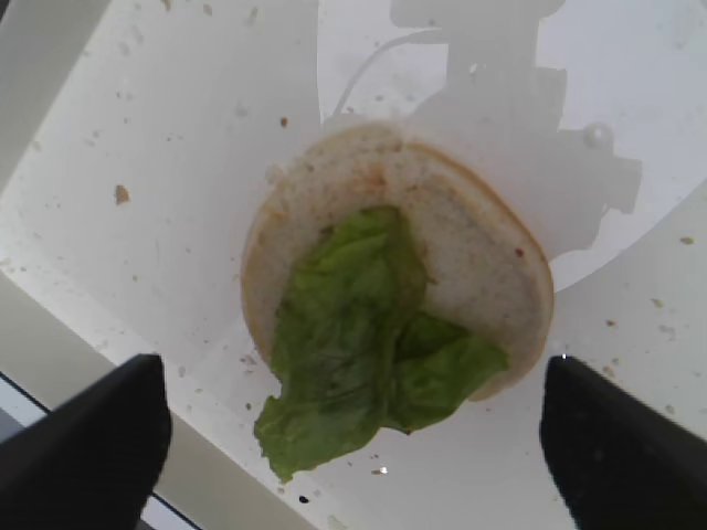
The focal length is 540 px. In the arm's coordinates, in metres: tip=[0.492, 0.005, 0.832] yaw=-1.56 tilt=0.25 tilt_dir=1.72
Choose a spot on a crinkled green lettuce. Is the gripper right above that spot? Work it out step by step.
Crinkled green lettuce: at (351, 332)
Where the gripper would land: (379, 333)
Offset right in the image ≈ -0.007 m
Offset up in the image ≈ 0.000 m
Image right, in the arm's axes = (cos(yaw), sin(yaw)) = (cos(-1.56), sin(-1.56)) = (0.011, -1.000)
Image up, in the arm's axes = (-sin(yaw), cos(yaw)) = (1.000, 0.011)
Move = offset right · image right + offset up · image up = -0.007 · (0.011, -1.000) + 0.000 · (1.000, 0.011) = (0.000, 0.007) m
New position = tip + move = (0.492, 0.005) + (0.000, 0.007) = (0.492, 0.012) m
Distance to move = √(0.000² + 0.007²) = 0.007 m
Lined up (within 0.02 m)? 0.007 < 0.02, so yes
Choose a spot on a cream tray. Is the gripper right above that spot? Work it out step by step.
Cream tray: at (167, 133)
Where the gripper would land: (379, 333)
Offset right in the image ≈ -0.069 m
Offset up in the image ≈ 0.046 m
Image right, in the arm's axes = (cos(yaw), sin(yaw)) = (cos(-1.56), sin(-1.56)) = (0.011, -1.000)
Image up, in the arm's axes = (-sin(yaw), cos(yaw)) = (1.000, 0.011)
Move = offset right · image right + offset up · image up = -0.069 · (0.011, -1.000) + 0.046 · (1.000, 0.011) = (0.045, 0.070) m
New position = tip + move = (0.492, 0.005) + (0.045, 0.070) = (0.537, 0.075) m
Distance to move = √(0.045² + 0.070²) = 0.083 m
Lined up (within 0.02 m)? 0.083 ≥ 0.02, so no
